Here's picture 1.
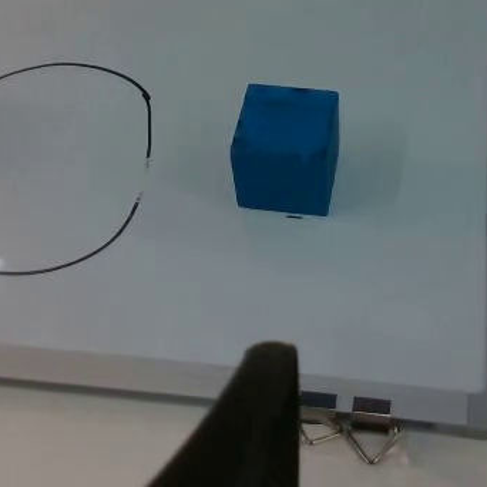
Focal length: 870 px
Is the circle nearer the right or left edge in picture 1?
left
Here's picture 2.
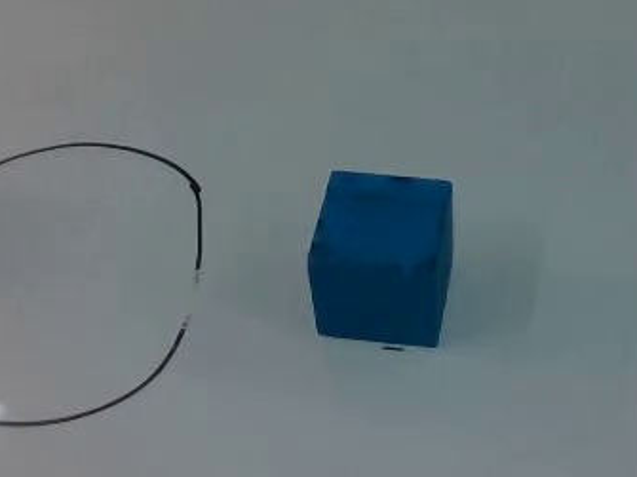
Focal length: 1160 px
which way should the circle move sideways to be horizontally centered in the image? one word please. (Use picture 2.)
right
